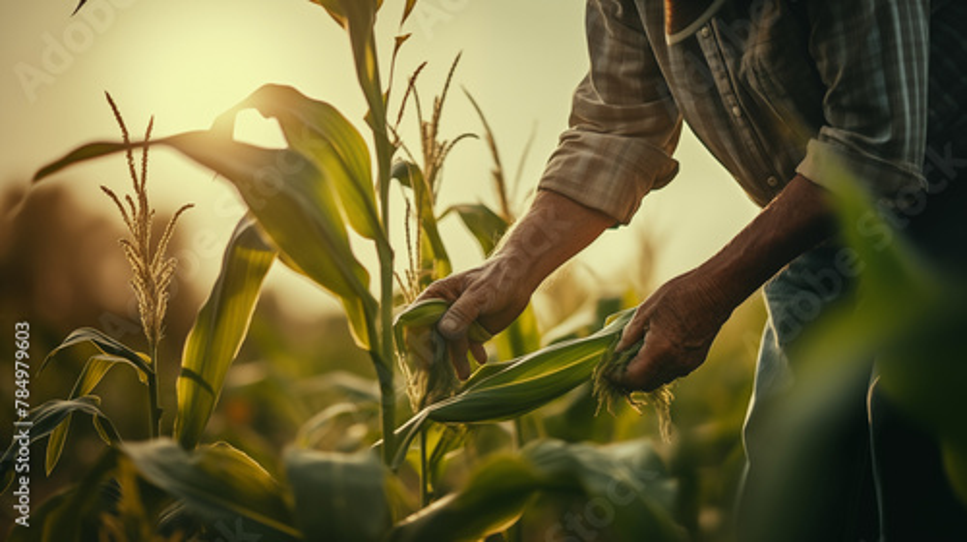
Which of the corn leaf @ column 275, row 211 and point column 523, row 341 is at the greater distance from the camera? Point column 523, row 341 is more distant.
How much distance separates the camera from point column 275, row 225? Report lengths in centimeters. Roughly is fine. Around 149 cm.
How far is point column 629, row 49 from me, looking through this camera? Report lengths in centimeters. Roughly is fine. 198 cm from the camera.
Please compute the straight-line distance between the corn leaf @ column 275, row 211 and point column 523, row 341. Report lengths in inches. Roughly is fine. Just about 28 in.
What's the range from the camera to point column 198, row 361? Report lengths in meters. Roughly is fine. It's about 1.61 m away.
